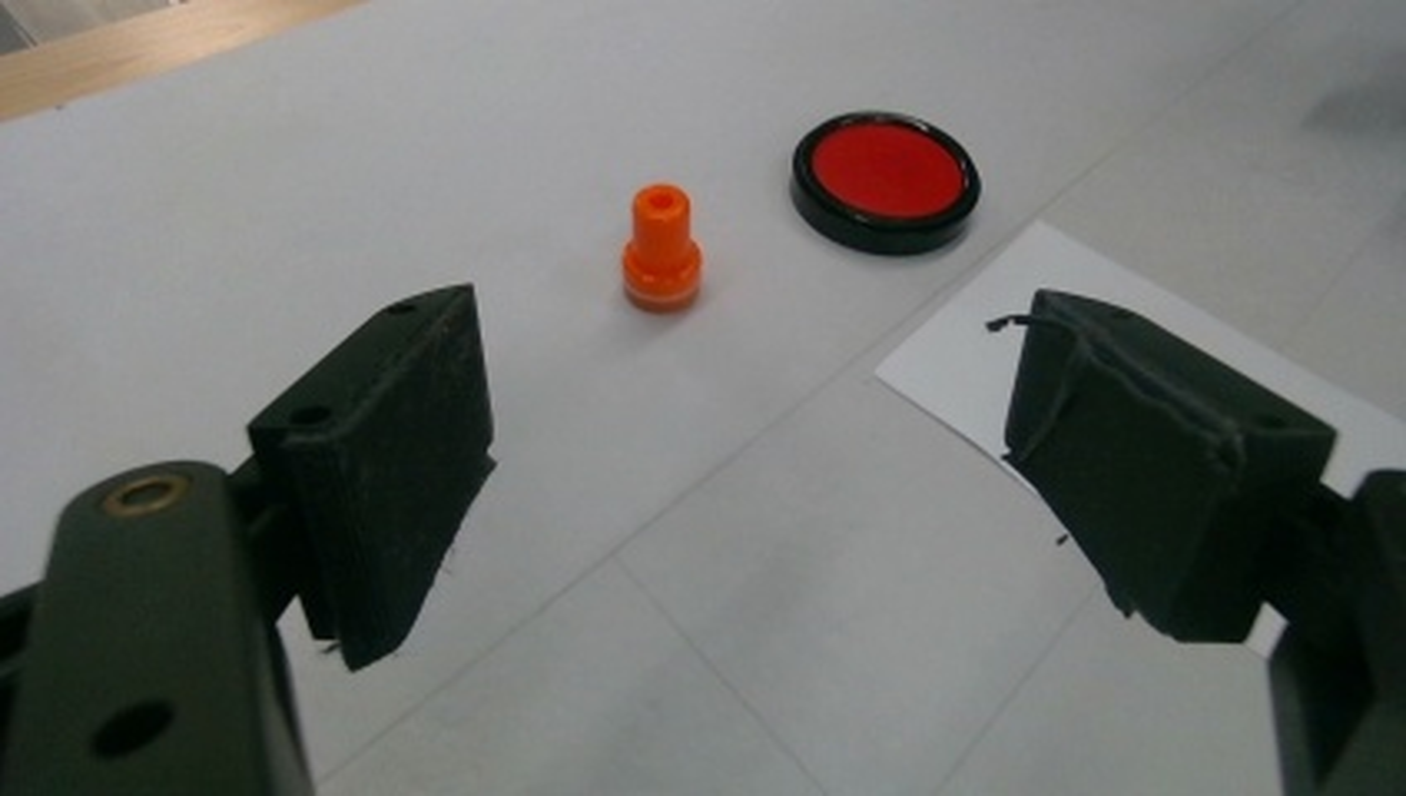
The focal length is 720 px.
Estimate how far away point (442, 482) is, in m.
0.092
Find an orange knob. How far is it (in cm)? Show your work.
Location: (661, 257)
Edges: (663, 187), (663, 310)
Apparent size = 310 − 187 = 123 px
Physical size ≈ 3.8 cm
Distance from the camera = focal length × physical size ÷ apparent size = 720 × 3.8 ÷ 123 = 22.2 cm
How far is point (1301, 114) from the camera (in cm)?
31.8
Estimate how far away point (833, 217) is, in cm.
25.0
